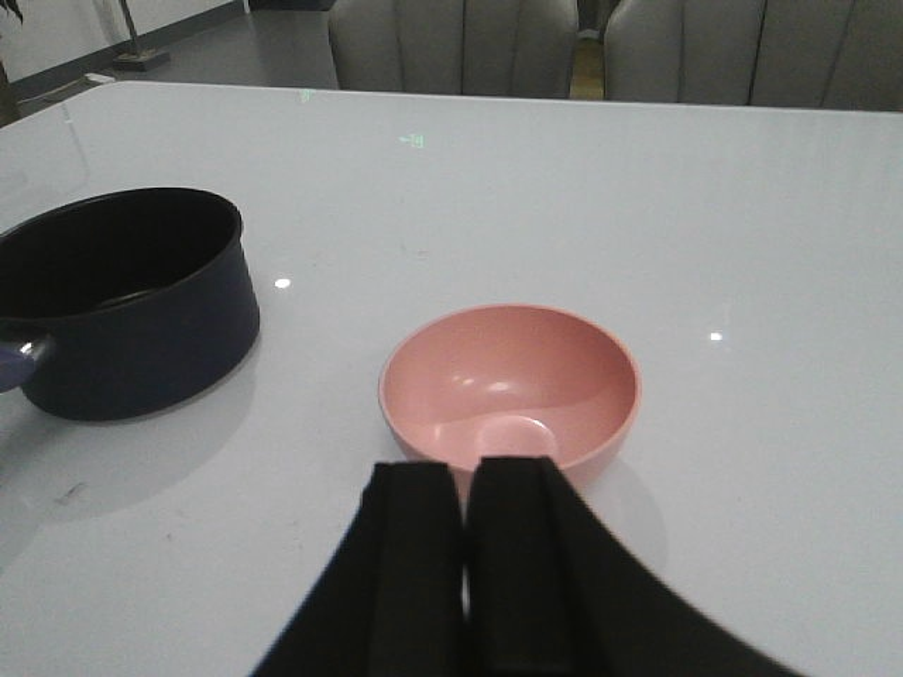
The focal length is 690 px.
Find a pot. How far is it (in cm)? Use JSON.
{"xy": [130, 310], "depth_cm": 38.6}
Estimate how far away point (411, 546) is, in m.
0.087
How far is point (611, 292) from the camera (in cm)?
51.9
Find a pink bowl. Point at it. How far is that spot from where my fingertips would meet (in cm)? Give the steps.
Where the fingertips would meet: pixel (465, 512), depth ~ 11.7 cm
Pink bowl: pixel (490, 380), depth ~ 41.4 cm
Ahead = object depth - fingertip depth = 41.4 - 11.7 = 29.7 cm
Right of the fingertips ~ 2.2 cm
Down from the fingertips ~ 0.3 cm
Straight-line distance = sqrt(ahead**2 + right**2 + down**2) = sqrt(29.7**2 + 2.2**2 + 0.3**2) = 29.8 cm
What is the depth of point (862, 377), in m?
0.427
